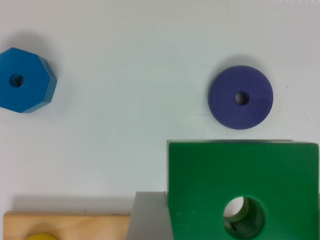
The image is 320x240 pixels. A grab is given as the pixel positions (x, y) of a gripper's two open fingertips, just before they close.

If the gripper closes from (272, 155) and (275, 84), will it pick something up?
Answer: No

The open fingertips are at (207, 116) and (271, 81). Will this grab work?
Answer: Yes

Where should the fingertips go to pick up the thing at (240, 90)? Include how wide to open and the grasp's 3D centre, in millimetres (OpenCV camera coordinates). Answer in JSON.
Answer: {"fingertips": [[231, 62], [246, 133]], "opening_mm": 90, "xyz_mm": [98, -27, 384]}

